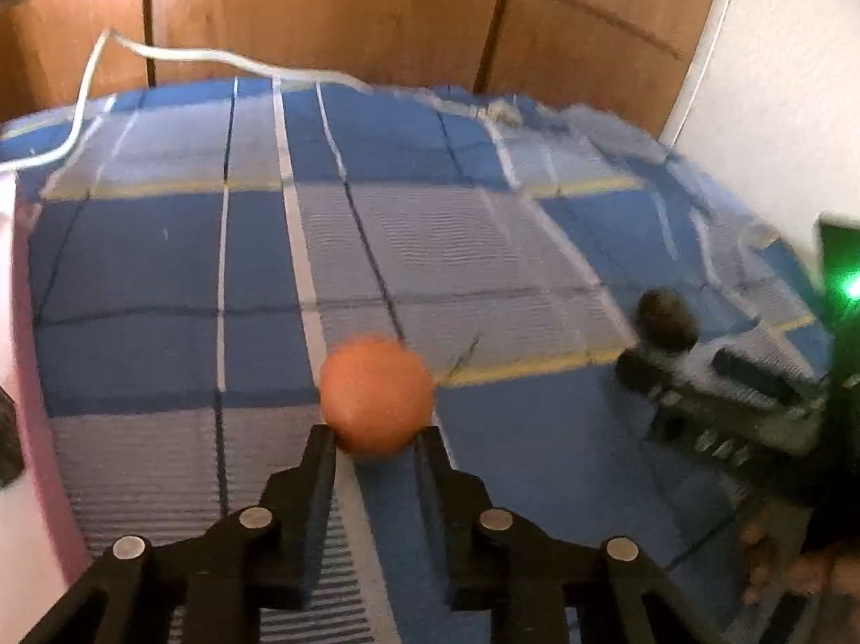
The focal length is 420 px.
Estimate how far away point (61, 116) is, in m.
0.289
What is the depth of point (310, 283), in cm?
19.5
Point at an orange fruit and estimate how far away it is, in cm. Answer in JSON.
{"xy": [377, 406], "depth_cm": 11.8}
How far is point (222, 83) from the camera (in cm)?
33.7
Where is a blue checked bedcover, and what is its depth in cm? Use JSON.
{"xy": [170, 275], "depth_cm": 18.4}
